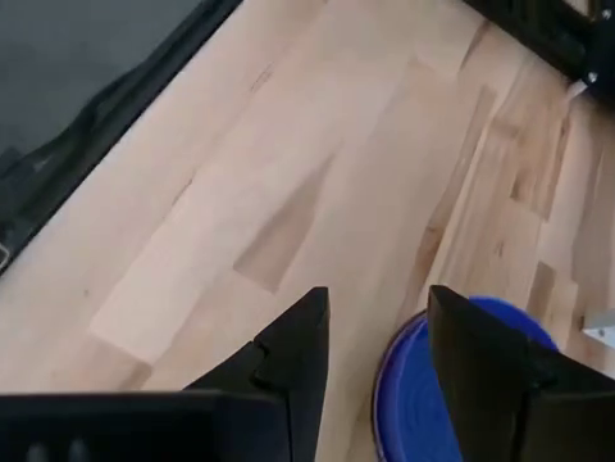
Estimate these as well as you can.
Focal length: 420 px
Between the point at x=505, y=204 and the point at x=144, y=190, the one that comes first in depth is the point at x=144, y=190.
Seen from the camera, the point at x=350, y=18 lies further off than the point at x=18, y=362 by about 6 inches.
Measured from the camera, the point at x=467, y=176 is 13 inches away.
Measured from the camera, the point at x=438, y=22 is 15 inches away.
